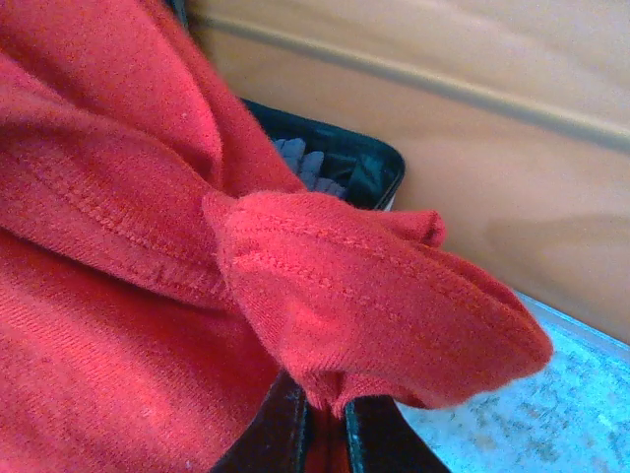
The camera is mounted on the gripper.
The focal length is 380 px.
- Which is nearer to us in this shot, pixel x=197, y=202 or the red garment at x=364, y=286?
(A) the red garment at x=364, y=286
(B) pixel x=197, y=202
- A
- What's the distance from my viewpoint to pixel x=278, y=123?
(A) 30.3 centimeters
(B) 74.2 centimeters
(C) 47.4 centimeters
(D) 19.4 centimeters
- C
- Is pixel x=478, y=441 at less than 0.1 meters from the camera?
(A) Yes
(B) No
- B
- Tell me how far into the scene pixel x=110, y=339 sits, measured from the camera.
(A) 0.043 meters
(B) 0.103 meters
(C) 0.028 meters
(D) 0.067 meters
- B
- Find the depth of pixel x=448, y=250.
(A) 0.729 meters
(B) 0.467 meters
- B
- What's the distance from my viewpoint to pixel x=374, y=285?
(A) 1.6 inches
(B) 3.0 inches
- B
